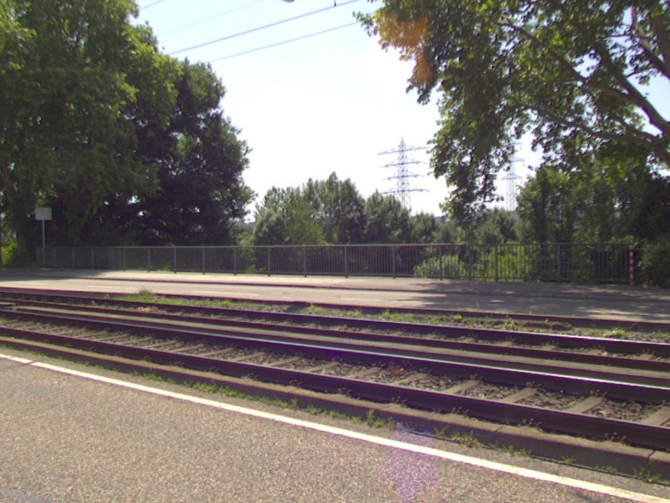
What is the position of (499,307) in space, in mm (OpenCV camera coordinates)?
(3819, 1264, 16766)

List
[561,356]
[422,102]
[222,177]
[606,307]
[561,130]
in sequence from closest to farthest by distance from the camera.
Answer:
[561,356]
[606,307]
[422,102]
[561,130]
[222,177]

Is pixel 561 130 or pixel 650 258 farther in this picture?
pixel 561 130

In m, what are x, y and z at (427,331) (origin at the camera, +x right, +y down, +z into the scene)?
(1.61, 1.34, 12.52)

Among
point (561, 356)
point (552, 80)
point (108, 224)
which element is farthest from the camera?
point (108, 224)

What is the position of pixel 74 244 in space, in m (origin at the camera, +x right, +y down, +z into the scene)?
(-16.00, -0.43, 43.60)

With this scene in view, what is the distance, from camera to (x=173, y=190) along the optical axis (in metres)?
49.2

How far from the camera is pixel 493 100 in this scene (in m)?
21.9

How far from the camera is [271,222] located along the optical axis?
7656 cm

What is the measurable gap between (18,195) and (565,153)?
39.0 meters

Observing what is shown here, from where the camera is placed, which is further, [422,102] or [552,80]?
[552,80]

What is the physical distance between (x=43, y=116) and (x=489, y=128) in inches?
1043

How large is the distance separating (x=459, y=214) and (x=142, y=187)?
825 inches

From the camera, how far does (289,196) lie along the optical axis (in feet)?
260

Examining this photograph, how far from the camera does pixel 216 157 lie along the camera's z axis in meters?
51.9

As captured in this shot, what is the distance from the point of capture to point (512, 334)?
1170 centimetres

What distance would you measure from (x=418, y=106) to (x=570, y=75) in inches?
290

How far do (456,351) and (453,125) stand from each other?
17499mm

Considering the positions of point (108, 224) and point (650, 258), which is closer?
point (650, 258)

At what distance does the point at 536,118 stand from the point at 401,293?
39.0 feet

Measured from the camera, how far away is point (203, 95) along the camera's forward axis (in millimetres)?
51266

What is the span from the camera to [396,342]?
10559 millimetres

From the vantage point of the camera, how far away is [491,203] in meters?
27.2
